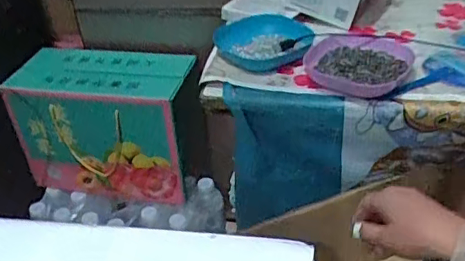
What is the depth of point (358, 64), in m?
0.754
